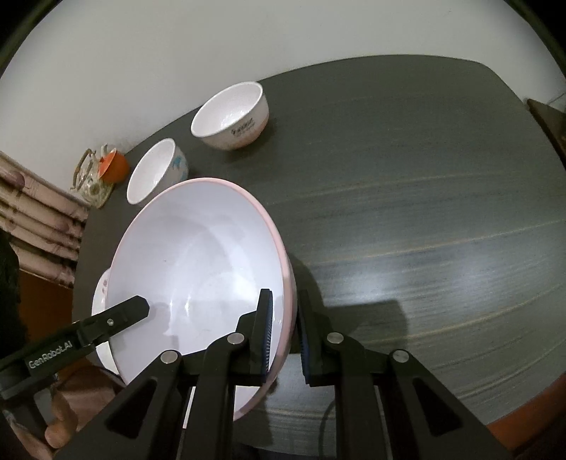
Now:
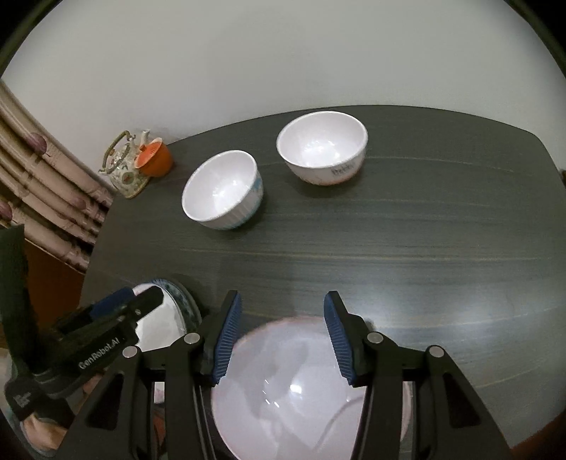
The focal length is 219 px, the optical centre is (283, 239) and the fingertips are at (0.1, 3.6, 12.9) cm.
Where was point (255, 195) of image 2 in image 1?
[177, 171]
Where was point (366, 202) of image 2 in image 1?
[276, 152]
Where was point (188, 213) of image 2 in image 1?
[130, 200]
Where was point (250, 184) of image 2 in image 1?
[169, 163]
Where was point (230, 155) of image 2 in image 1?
[161, 145]
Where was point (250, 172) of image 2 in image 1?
[171, 154]
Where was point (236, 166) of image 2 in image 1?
[167, 152]
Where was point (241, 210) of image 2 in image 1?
[165, 186]
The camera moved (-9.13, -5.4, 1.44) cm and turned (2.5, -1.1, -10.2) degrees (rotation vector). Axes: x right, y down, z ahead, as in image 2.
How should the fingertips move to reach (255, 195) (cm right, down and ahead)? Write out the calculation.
Same point in image 1: (177, 171)
Lens distortion: too large to triangulate
Estimated depth ~ 26.6 cm
Right of the camera ~ -3.5 cm
Down from the camera ~ -5.5 cm
Offset = (right, down, depth) - fingertips = (-3.5, -5.5, 26.6) - (0.1, 3.6, 12.9) = (-3.6, -9.1, 13.7) cm
Is that point where the fingertips would close? no
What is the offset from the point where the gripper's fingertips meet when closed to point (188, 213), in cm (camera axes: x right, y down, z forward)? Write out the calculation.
Same point in image 1: (130, 200)
Lens distortion: too large to triangulate
Estimated depth ~ 26.4 cm
Right of the camera ~ -12.3 cm
Down from the camera ~ -3.4 cm
Offset = (right, down, depth) - fingertips = (-12.3, -3.4, 26.4) - (0.1, 3.6, 12.9) = (-12.4, -7.0, 13.5) cm
Is that point where the fingertips would close? no
